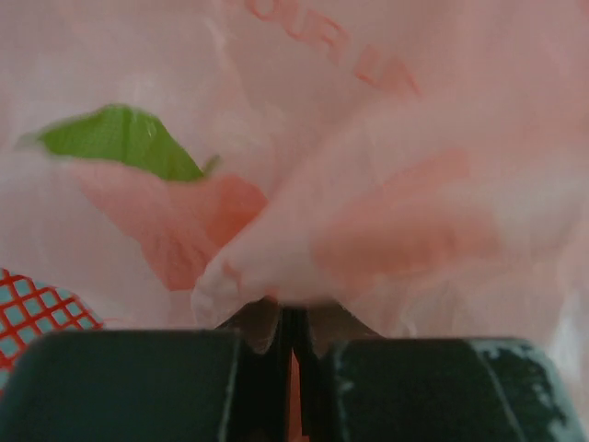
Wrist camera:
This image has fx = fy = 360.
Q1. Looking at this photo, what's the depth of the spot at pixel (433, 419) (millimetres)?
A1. 30 millimetres.

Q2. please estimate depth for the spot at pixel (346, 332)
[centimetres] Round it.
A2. 8 centimetres.

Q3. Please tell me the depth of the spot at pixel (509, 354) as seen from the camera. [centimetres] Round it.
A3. 3 centimetres.

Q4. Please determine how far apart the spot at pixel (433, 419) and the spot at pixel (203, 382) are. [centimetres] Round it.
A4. 2 centimetres.

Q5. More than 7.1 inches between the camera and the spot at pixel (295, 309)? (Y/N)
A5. N.

